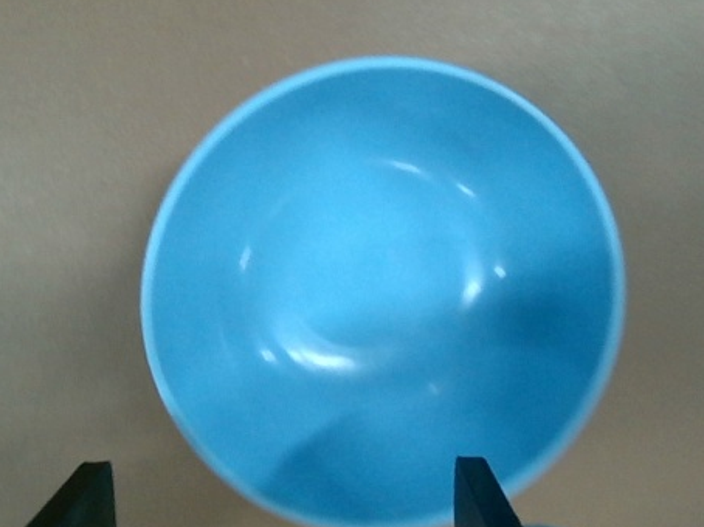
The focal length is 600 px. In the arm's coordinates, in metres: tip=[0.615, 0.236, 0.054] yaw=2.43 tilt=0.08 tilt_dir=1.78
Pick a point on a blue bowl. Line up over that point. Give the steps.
Blue bowl: at (383, 282)
Going straight down, the gripper lands at: (286, 434)
Gap right in the image ≈ 0.035 m
Gap up in the image ≈ 0.042 m
Image right, in the arm's axes = (cos(yaw), sin(yaw)) = (cos(2.43), sin(2.43)) = (-0.757, 0.653)
Image up, in the arm's axes = (-sin(yaw), cos(yaw)) = (-0.653, -0.757)
Move = gap right × image right + gap up × image up = 0.035 × (-0.757, 0.653) + 0.042 × (-0.653, -0.757) = (-0.054, -0.009) m
New position = tip + move = (0.615, 0.236) + (-0.054, -0.009) = (0.561, 0.227) m
Distance to move = √((-0.054)² + (-0.009)²) = 0.055 m
Lined up before moving (within 0.02 m)? 0.055 ≥ 0.02, so no
